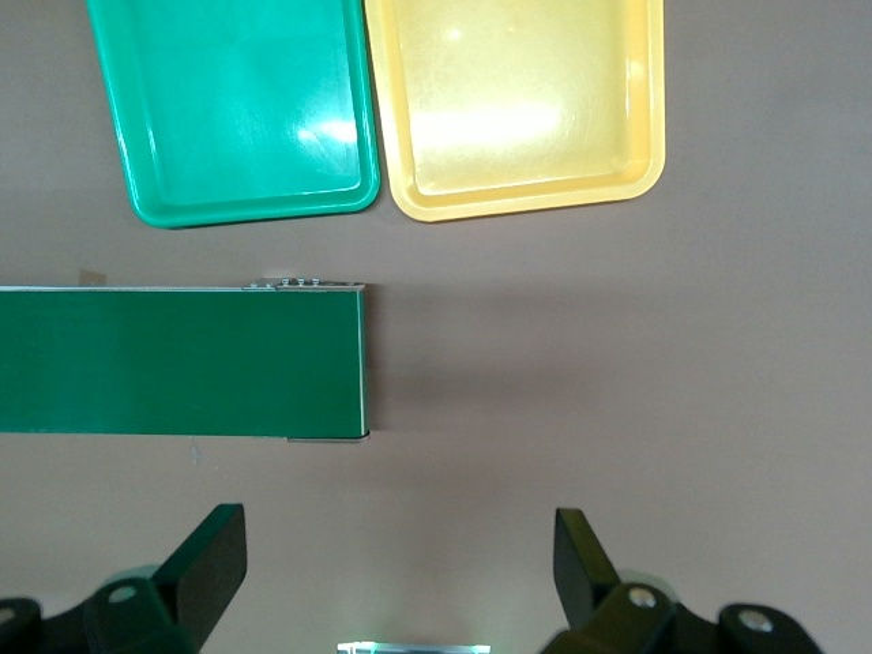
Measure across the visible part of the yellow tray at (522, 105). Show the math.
Actual span: about 26.7 cm
Edges: (381, 111), (663, 106)
Span in the image = sqrt((663 - 381)^2 + (111 - 106)^2) = 282 px
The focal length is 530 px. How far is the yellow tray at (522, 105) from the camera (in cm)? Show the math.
Distance = focal length * actual span / span in the image = 530 * 26.7 / 282 = 50.2 cm
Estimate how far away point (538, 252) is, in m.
0.549
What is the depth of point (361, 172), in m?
0.532
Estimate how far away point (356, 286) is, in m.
0.498
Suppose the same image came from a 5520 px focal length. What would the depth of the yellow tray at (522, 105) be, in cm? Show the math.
Distance = focal length * actual span / span in the image = 5520 * 26.7 / 282 = 522.6 cm
